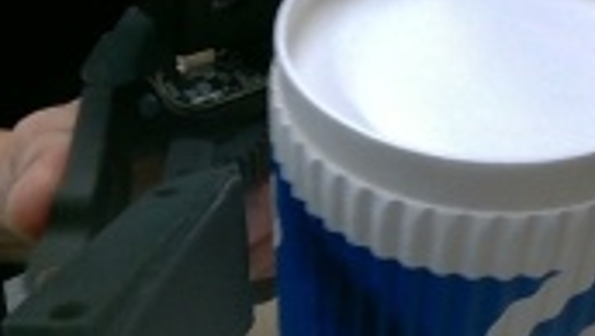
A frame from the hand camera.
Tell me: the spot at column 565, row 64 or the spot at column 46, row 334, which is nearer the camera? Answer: I'd say the spot at column 46, row 334.
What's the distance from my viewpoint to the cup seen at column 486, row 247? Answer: It's roughly 92 mm from the lens.
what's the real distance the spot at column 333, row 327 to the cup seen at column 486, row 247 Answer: Looks like 31 mm.
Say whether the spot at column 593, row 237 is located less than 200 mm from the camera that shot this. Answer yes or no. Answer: Yes.
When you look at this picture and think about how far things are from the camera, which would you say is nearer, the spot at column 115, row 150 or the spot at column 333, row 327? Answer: Pretty sure it's the spot at column 333, row 327.
